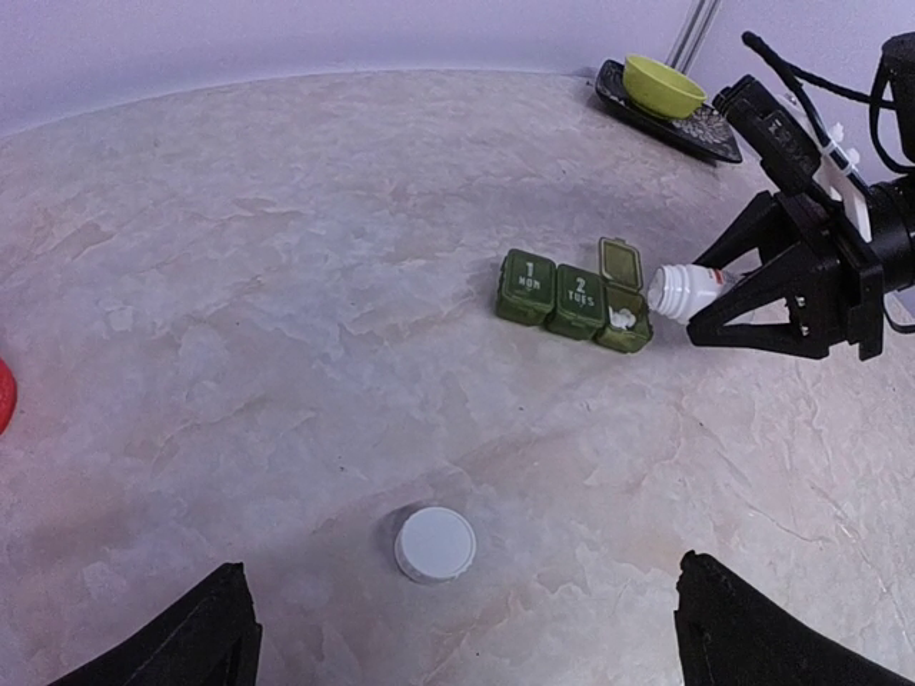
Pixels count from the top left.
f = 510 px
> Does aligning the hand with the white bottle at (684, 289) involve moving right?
yep
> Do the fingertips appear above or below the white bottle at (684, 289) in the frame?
In the frame, the fingertips are below the white bottle at (684, 289).
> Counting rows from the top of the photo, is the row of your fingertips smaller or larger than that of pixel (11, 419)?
The row number is larger for the fingertips.
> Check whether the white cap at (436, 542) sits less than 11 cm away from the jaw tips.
yep
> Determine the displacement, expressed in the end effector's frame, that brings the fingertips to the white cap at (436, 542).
Move 0.9 cm to the left, 5.9 cm down and 6.6 cm forward.
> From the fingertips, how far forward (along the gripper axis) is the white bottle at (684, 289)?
16.6 cm more.
